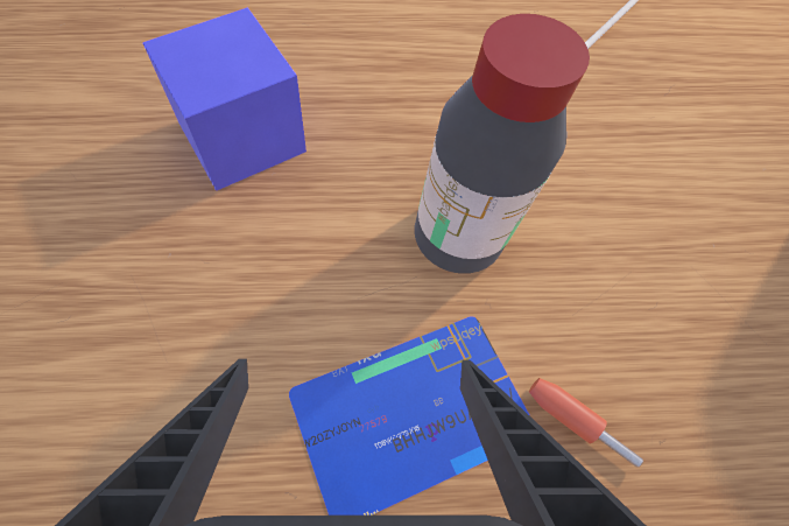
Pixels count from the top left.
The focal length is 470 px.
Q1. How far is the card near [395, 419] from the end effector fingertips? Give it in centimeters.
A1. 4.8 cm.

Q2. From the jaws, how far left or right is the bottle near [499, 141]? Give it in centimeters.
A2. 4.5 cm to the right.

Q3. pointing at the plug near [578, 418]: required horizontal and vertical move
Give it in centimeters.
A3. 8.4 cm to the right / 3.1 cm down.

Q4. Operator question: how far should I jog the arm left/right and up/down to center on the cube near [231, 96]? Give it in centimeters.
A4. 5.0 cm to the left / 8.8 cm up.

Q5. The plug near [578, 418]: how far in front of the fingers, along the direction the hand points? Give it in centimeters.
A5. 2.2 cm.

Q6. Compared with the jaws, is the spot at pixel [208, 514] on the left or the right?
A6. Left.

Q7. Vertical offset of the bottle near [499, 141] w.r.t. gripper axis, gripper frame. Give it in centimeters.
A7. 7.0 cm up.

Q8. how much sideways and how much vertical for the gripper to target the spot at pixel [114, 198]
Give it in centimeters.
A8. 11.6 cm to the left / 4.3 cm up.

